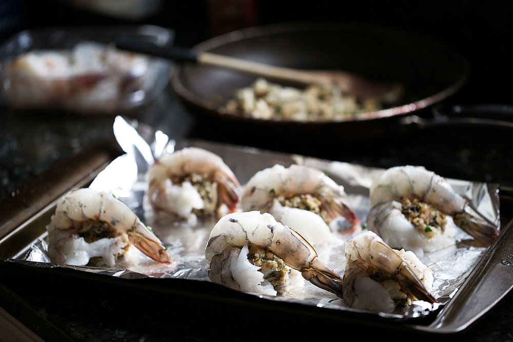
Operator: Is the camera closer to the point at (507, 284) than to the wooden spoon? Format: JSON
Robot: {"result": true}
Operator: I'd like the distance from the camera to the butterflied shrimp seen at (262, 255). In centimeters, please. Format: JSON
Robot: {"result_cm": 51.1}
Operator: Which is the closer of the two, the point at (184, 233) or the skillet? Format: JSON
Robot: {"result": "point at (184, 233)"}
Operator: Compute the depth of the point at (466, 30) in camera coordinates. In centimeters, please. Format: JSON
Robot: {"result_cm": 76.6}
